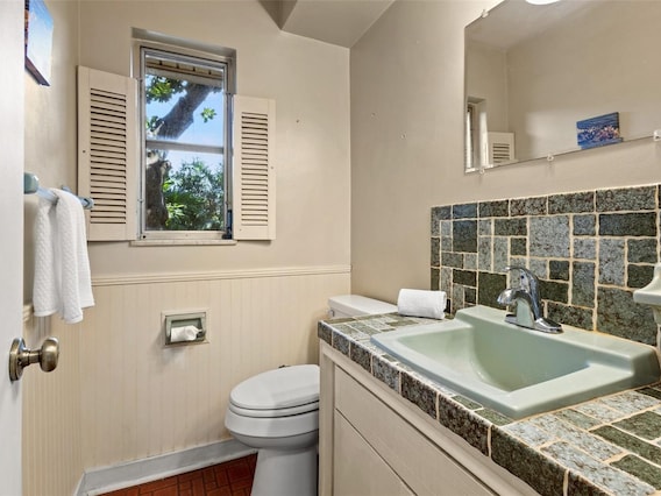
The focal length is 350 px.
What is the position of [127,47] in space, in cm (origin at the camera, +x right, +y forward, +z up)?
(-94, 163, 93)

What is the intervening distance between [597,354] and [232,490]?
1.59 m

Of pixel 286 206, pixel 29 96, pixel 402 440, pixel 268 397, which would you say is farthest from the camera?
pixel 286 206

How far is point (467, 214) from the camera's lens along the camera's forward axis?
128 centimetres

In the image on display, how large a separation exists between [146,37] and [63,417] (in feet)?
5.64

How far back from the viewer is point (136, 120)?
1.68 metres

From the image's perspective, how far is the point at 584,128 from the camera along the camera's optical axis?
3.00 feet

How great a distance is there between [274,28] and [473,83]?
1.21 metres

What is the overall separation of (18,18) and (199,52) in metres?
1.36

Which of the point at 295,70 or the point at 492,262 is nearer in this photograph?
the point at 492,262

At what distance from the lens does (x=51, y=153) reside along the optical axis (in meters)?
1.25

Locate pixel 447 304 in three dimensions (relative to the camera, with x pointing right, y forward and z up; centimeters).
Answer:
(46, 137, -22)

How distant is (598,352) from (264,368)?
1533 mm

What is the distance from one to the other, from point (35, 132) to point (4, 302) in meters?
0.80

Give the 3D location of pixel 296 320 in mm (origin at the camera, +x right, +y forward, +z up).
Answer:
(-193, 1972, -410)

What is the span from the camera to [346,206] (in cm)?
210

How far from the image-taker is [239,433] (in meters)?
1.34

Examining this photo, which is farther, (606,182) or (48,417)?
(48,417)

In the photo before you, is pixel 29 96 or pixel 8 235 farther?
pixel 29 96

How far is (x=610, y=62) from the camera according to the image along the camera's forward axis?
33.8 inches

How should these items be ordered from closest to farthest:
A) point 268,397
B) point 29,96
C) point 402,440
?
point 402,440
point 29,96
point 268,397

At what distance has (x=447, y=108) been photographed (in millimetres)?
1376

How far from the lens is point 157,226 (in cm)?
178
